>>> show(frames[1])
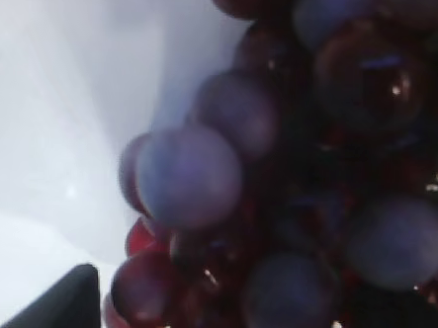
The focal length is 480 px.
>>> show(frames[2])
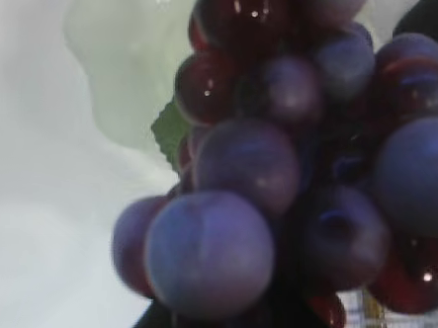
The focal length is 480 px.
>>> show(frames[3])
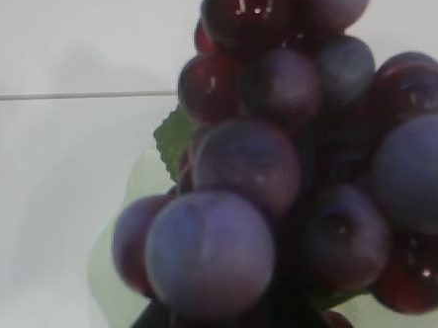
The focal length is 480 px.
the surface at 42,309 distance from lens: 31 cm.
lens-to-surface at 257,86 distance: 10 cm.
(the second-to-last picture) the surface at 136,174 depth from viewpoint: 37 cm.
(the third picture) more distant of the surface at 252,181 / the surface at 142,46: The surface at 142,46.
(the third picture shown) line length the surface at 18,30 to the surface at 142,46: 10 cm.
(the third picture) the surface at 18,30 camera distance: 39 cm.
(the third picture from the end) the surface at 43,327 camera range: 9 cm.
